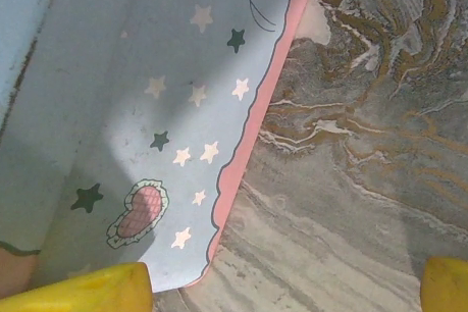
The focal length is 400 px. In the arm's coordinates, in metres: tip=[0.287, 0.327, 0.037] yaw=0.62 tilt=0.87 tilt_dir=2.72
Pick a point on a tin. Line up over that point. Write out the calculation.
Tin: at (110, 89)
Spot straight below the gripper: (324, 274)
Offset right in the image ≈ -0.017 m
Offset up in the image ≈ 0.039 m
Image right, in the arm's axes = (cos(yaw), sin(yaw)) = (cos(0.62), sin(0.62)) = (0.814, 0.581)
Image up, in the arm's axes = (-sin(yaw), cos(yaw)) = (-0.581, 0.814)
Move = offset right × image right + offset up × image up = -0.017 × (0.814, 0.581) + 0.039 × (-0.581, 0.814) = (-0.036, 0.022) m
New position = tip + move = (0.287, 0.327) + (-0.036, 0.022) = (0.251, 0.349) m
Length of the move = √((-0.036)² + 0.022²) = 0.042 m
Lined up to begin with (within 0.02 m)? 0.042 ≥ 0.02, so no
